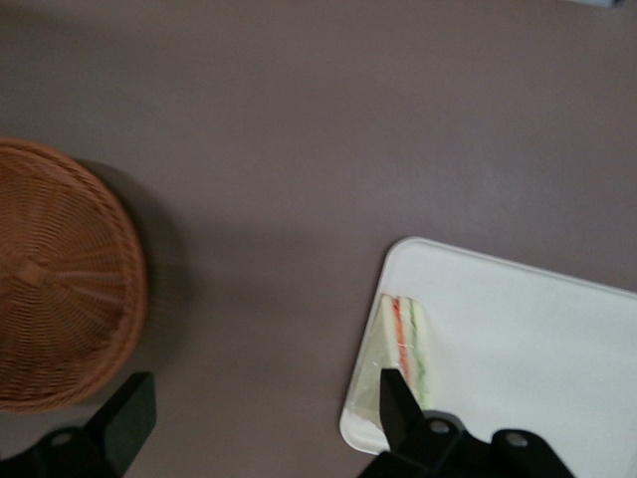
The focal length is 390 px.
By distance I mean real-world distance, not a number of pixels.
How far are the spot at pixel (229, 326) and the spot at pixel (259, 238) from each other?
0.111 m
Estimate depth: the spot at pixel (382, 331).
0.451 m
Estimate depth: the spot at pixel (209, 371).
0.466 m
